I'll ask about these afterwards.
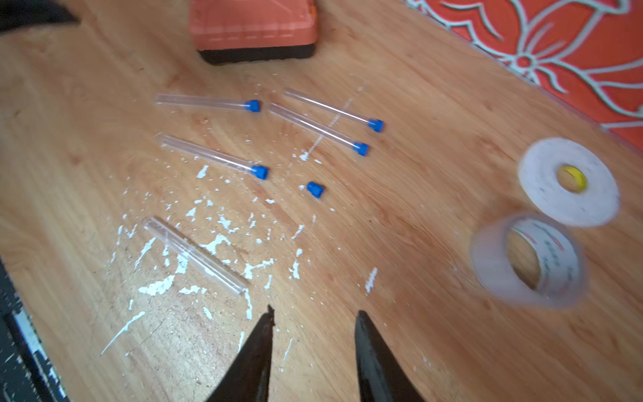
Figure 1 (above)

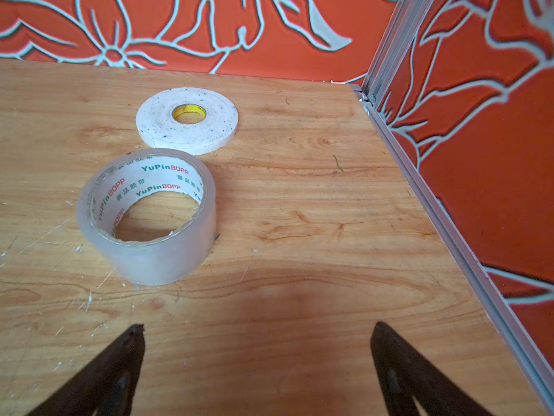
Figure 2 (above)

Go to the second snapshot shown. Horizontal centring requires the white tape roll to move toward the right.
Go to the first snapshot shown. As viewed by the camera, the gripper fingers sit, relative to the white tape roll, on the left.
